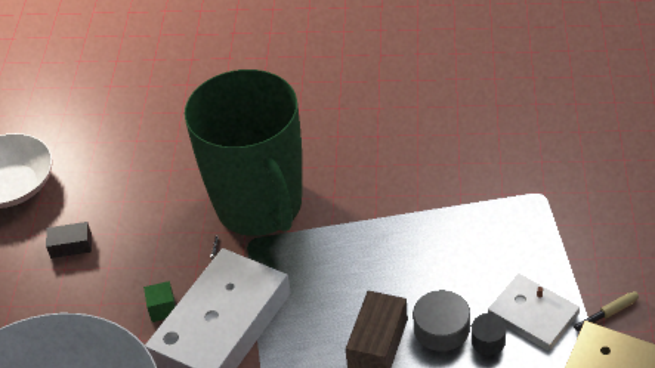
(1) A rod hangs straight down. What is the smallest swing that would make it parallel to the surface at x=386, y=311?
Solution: 90°
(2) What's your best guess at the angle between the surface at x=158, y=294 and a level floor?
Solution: 1°
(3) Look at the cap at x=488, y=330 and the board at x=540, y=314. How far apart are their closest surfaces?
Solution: 6mm
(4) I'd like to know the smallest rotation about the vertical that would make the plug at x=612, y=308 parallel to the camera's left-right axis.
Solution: 28°
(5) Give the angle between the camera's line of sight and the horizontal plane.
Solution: 48°
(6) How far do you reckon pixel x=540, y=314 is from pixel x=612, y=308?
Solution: 63mm
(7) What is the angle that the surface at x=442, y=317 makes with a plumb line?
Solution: 90°
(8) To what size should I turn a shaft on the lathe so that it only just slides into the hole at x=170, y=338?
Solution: 13mm
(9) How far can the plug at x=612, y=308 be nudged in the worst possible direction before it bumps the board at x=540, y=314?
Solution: 4mm
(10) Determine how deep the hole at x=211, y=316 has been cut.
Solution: 4mm
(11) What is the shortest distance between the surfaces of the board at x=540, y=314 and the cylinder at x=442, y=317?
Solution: 16mm
